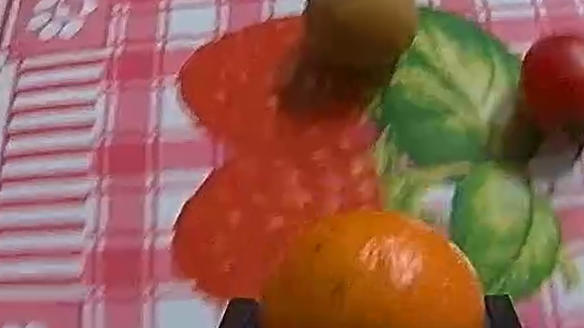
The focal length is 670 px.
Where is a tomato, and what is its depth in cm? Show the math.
Position in the image: (566, 74)
Edges: (568, 35), (568, 130)
Apparent span = 130 - 35 = 95 px
Real span ≈ 2.0 cm
Depth = focal length · real span / apparent span = 670 · 2.0 / 95 = 14.1 cm
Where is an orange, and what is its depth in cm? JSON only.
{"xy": [373, 309], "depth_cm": 9.6}
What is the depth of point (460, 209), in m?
0.139
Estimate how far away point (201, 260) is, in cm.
13.4
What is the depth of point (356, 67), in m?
0.149
